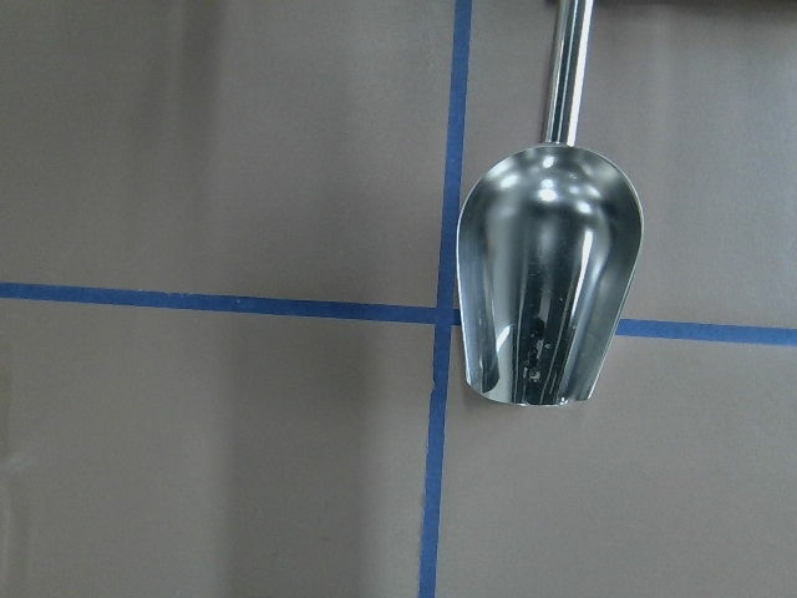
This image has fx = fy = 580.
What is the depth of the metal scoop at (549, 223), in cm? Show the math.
True size ~ 20.2 cm
Endpoints: (549, 65), (549, 405)
Size in the image = 405 - 65 = 340 px
Depth = focal length * true size / size in the image = 580 * 20.2 / 340 = 34.5 cm
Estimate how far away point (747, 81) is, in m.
0.340
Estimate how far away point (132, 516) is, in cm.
35.5
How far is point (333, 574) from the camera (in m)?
0.348
